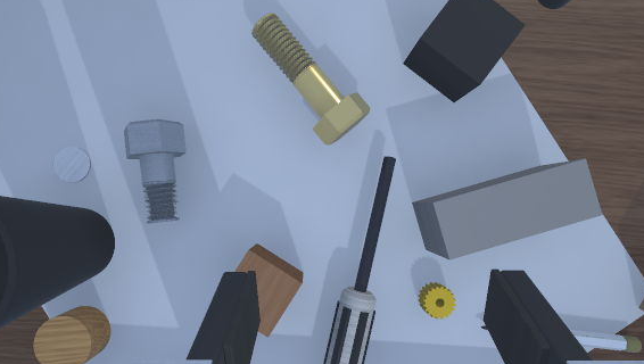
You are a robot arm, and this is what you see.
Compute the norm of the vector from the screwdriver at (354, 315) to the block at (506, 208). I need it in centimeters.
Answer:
Roughly 10.5 centimeters in a straight line.
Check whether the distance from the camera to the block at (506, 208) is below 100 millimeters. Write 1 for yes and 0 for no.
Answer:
0
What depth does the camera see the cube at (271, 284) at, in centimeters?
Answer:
Approximately 22.8 centimeters.
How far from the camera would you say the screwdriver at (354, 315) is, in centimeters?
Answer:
Close to 24.1 centimeters.
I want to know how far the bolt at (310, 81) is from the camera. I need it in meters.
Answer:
It's 0.245 meters away.
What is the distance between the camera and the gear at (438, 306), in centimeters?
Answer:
The gear at (438, 306) sits about 25.4 centimeters away.
